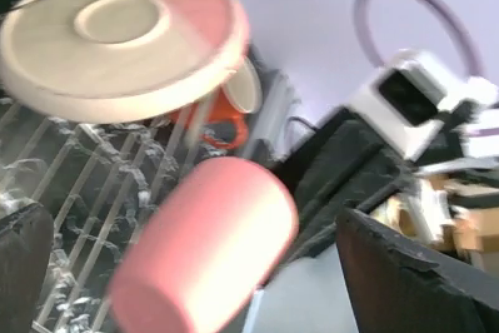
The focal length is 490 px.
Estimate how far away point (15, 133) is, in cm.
43.9
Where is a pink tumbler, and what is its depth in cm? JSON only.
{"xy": [214, 240], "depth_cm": 25.0}
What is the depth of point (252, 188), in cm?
28.2
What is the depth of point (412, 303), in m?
0.096
